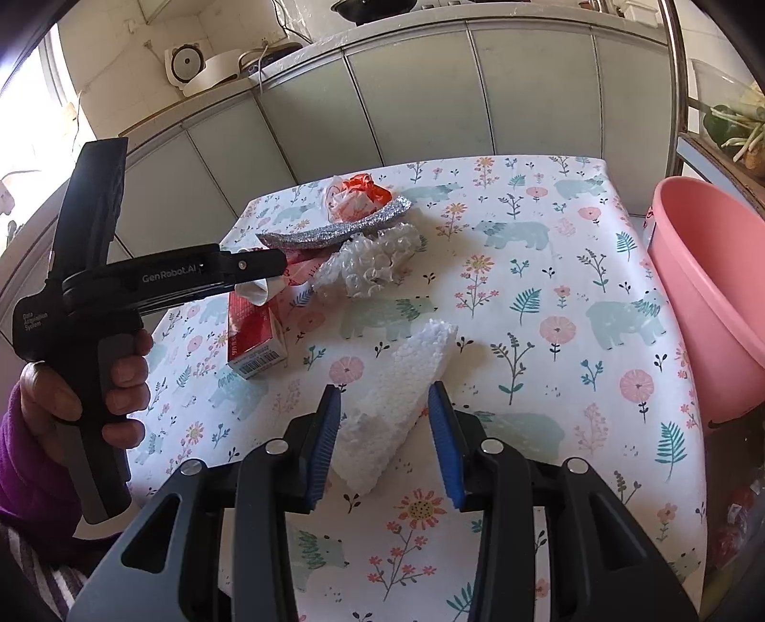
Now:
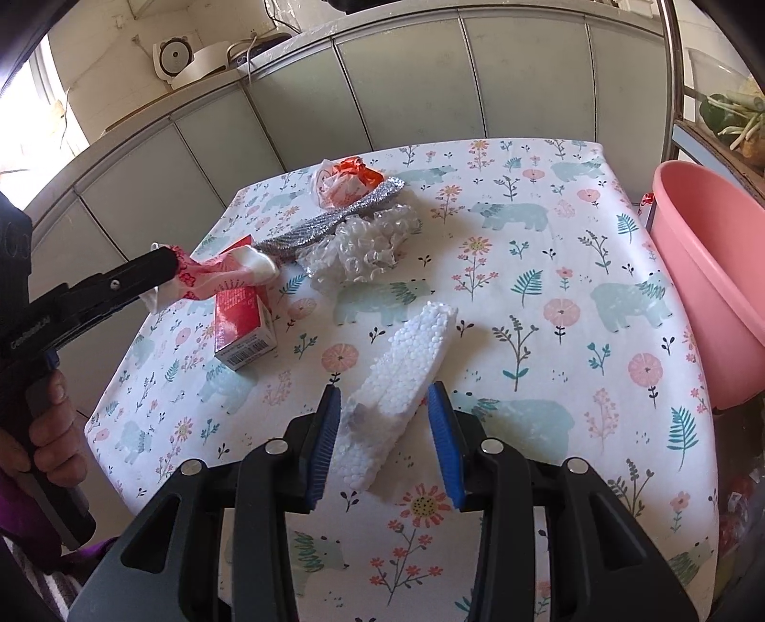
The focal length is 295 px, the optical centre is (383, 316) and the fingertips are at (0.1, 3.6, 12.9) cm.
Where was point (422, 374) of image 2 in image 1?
[422, 387]
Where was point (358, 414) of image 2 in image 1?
[362, 423]
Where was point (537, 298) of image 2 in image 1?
[535, 316]
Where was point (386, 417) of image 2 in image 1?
[387, 426]
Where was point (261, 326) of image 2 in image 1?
[272, 337]
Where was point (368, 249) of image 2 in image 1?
[368, 266]
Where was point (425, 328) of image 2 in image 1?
[426, 345]
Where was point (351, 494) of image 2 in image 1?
[353, 496]
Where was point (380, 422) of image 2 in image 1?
[382, 431]
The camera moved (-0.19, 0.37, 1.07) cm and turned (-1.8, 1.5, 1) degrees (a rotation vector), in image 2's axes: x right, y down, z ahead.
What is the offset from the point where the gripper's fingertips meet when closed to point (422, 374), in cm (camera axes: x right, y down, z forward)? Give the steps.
In image 1: (422, 387)
Lens distortion: small
Without the rotation = (422, 387) rotated by (1.8, -1.5, -1) degrees = (415, 376)
Shift in x = 415 - 422 = -7 px, too small to triangulate
Depth ~ 13.9 cm
Right of the camera = (x - centre x) * depth / focal length = (422 - 383) * 13.9 / 295 = 1.8 cm
Down from the camera = (y - centre y) * depth / focal length = (374 - 316) * 13.9 / 295 = 2.7 cm
Offset = (right, down, depth) - fingertips = (1.8, 2.7, 13.9) - (0.1, 3.6, 12.9) = (1.7, -0.9, 1.0) cm
Between the fingers? maybe
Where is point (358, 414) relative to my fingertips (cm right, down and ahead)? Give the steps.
In image 1: (362, 423)
Lens distortion: small
Without the rotation = (362, 423) rotated by (1.8, -1.5, -1) degrees = (356, 413)
Shift in x = 356 - 358 = -2 px, too small to triangulate
Depth ~ 13.4 cm
Right of the camera ~ -1.2 cm
Down from the camera ~ 4.6 cm
Offset = (right, down, depth) - fingertips = (-1.2, 4.6, 13.4) - (0.1, 3.6, 12.9) = (-1.3, 1.0, 0.5) cm
Between the fingers? maybe
